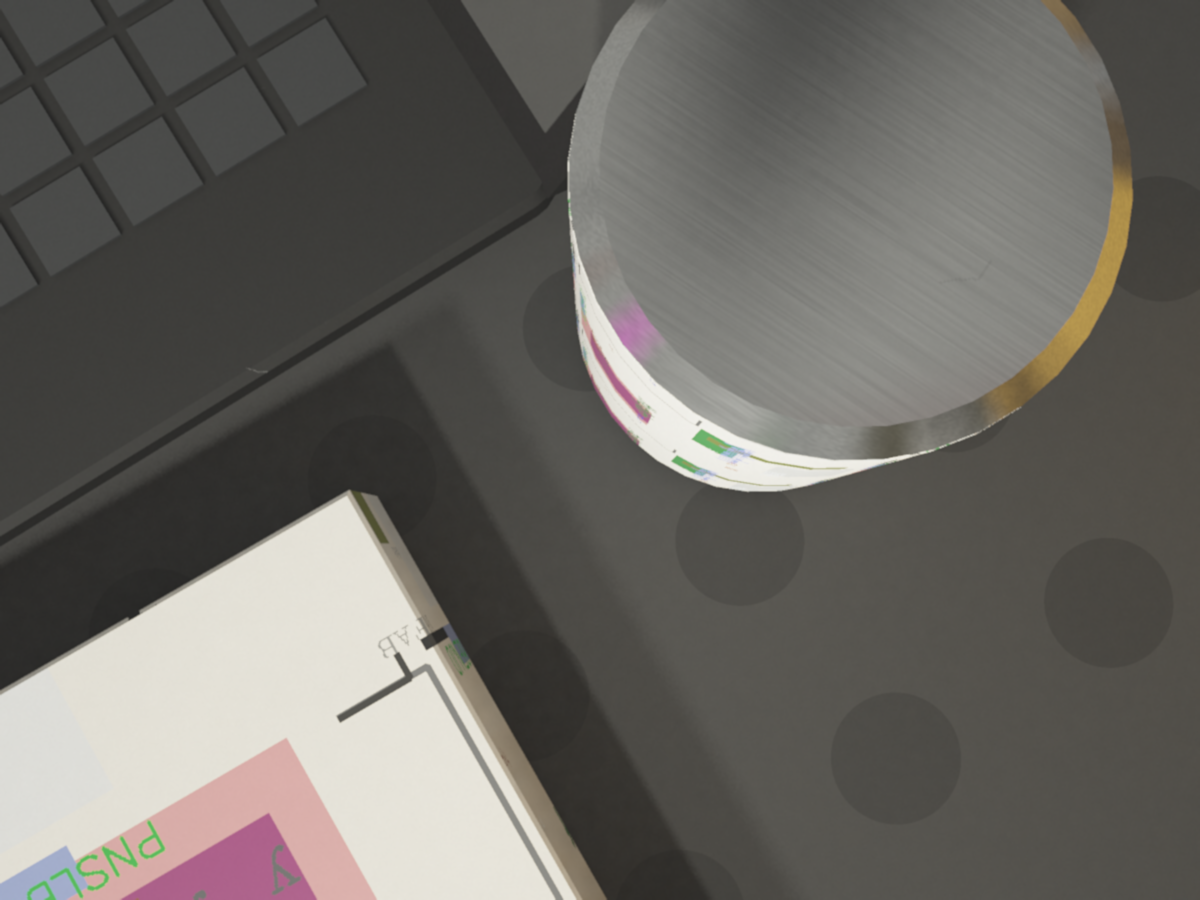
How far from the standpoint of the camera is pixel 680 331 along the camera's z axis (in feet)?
0.581

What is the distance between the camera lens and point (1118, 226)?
7.10 inches

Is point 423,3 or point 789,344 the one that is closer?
point 789,344

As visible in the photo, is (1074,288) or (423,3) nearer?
(1074,288)

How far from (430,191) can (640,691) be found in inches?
4.29

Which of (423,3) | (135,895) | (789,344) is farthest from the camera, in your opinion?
(423,3)

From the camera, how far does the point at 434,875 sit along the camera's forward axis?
24.7 centimetres

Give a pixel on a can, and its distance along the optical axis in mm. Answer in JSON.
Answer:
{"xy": [838, 225], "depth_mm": 178}

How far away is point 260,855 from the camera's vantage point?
247 mm

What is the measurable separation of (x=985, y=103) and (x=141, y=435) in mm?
174

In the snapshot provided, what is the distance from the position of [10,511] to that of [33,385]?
0.025 metres

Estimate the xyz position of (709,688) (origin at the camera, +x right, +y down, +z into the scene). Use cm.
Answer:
(2.2, 4.8, 28.3)

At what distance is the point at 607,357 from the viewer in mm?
213

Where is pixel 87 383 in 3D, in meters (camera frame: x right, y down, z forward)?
(-0.101, -0.013, 0.275)

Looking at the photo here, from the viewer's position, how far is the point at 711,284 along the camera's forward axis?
0.582 feet

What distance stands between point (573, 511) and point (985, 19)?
137 mm

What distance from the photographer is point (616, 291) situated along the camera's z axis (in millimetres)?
179

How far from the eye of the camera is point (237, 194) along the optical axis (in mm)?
277
